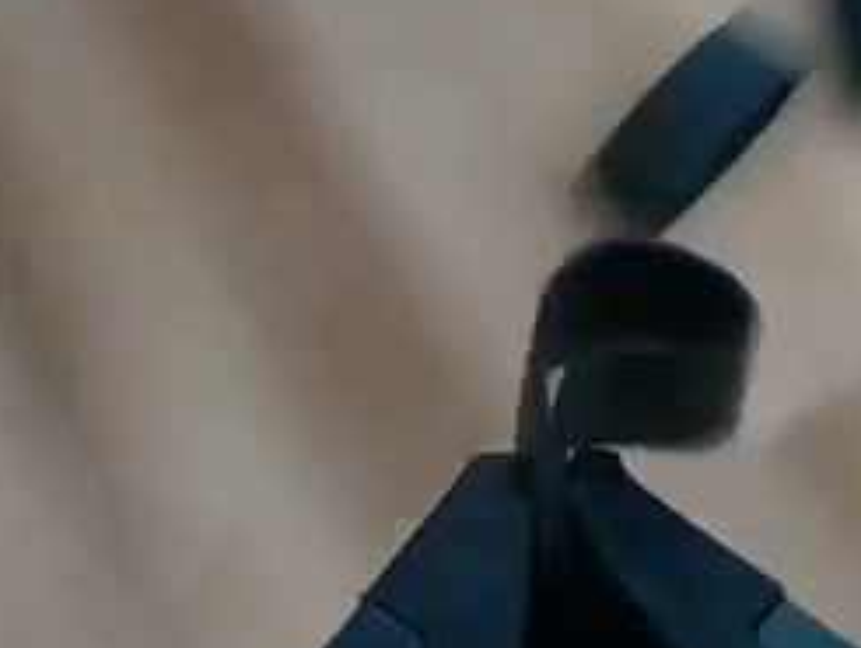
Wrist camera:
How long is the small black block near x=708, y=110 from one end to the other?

about 0.049 m

